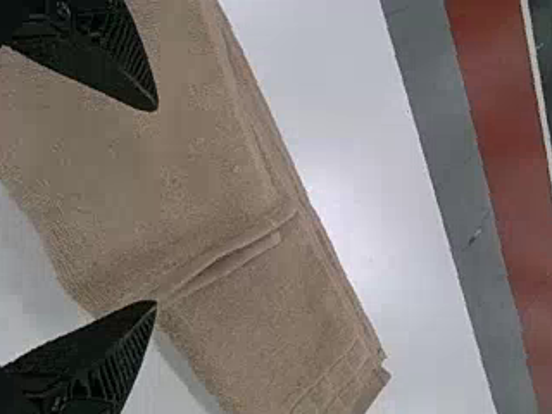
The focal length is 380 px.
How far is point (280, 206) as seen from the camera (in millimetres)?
328

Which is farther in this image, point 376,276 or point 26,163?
point 376,276

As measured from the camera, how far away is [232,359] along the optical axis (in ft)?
1.028

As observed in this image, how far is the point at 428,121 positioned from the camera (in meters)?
1.760

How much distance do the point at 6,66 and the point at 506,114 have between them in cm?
253.6

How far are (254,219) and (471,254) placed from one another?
2.053 m

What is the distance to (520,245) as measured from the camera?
2327mm

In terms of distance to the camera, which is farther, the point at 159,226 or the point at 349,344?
the point at 349,344

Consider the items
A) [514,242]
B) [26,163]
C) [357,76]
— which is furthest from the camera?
[514,242]

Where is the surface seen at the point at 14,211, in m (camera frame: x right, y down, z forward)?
(-0.160, 0.003, 0.241)

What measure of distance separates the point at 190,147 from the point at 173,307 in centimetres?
12.0

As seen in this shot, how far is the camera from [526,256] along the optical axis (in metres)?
2.381

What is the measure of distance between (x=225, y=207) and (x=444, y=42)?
1936 millimetres

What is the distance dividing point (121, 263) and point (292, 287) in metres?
0.150

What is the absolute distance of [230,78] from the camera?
30.0cm

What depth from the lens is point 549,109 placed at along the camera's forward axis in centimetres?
249.4

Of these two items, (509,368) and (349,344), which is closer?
(349,344)

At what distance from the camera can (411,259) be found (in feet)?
1.477

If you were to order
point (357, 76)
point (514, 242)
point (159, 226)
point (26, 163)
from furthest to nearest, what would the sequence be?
1. point (514, 242)
2. point (357, 76)
3. point (159, 226)
4. point (26, 163)

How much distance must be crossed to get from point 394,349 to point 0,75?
445 millimetres

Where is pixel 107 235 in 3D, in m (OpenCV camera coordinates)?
(-0.112, 0.019, 0.260)

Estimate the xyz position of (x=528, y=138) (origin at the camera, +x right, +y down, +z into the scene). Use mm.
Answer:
(1679, -454, 2341)

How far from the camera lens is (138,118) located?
27.2 centimetres
